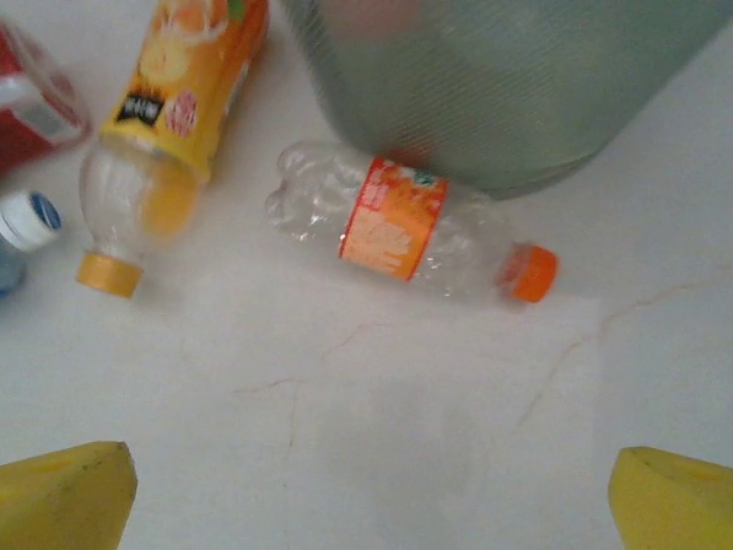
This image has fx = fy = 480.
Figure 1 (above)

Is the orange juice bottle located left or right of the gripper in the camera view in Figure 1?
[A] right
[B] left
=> [B] left
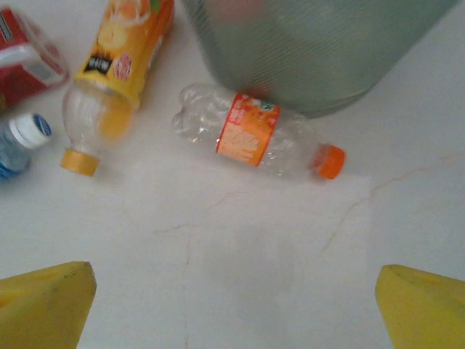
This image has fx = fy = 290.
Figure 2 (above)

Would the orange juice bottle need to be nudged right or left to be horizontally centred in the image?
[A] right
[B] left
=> [A] right
